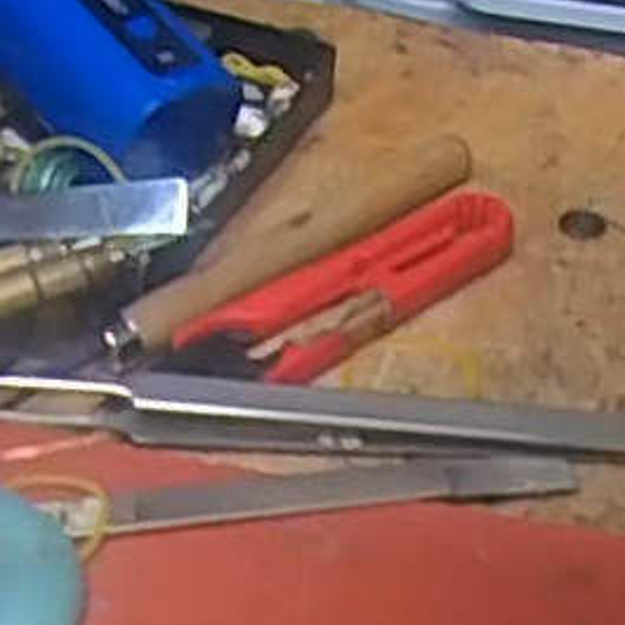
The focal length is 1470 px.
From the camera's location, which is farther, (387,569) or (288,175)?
(288,175)

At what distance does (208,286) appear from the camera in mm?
308

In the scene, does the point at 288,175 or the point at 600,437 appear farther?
the point at 288,175

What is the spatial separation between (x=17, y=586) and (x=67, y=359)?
0.063 meters

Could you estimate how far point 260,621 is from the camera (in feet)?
0.819

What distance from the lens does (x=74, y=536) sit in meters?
0.259

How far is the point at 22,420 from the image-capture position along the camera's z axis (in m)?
0.283

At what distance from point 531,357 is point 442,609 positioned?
0.239 feet

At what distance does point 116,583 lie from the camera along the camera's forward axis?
10.01 inches

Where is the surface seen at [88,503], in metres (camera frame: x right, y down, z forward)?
(-0.040, 0.033, 0.265)

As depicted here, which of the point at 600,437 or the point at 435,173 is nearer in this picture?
the point at 600,437

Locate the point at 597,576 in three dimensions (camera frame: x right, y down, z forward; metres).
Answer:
(0.049, 0.046, 0.259)

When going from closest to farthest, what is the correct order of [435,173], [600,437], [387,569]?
[387,569]
[600,437]
[435,173]

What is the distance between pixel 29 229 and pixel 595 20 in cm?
19.0

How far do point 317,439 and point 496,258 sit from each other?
6.8cm

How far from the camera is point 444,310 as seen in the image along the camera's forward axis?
0.317 meters

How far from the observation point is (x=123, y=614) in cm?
25.0

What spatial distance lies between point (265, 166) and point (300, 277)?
0.047 metres

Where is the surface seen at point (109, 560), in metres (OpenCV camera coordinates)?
(-0.035, 0.042, 0.257)

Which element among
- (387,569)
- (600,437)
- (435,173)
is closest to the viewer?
(387,569)

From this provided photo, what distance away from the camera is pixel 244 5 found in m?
0.410

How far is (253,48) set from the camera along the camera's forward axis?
1.229 feet

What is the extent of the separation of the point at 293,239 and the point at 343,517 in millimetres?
74
